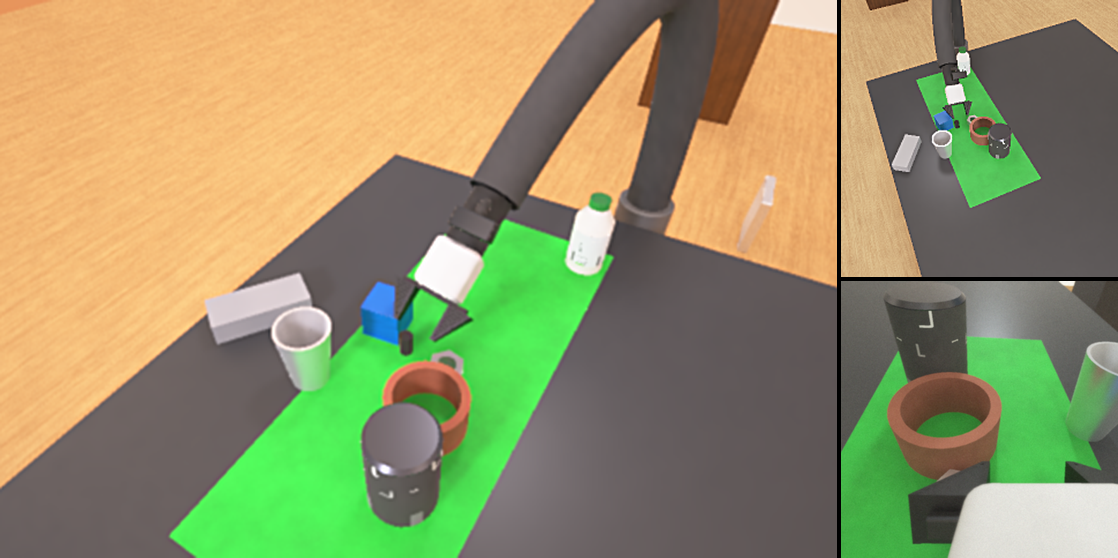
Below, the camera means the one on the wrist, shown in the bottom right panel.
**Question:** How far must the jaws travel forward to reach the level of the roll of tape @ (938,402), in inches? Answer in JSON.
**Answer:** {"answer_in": 4}

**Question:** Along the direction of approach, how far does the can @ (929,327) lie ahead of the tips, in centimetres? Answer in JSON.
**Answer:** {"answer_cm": 7}

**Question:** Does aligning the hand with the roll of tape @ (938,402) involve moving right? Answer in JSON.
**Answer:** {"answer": false}

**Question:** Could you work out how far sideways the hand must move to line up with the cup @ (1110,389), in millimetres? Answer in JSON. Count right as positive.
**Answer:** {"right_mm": 73}

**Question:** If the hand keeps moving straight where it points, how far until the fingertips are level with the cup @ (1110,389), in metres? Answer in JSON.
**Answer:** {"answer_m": 0.05}

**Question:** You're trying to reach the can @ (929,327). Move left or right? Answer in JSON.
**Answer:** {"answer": "left"}

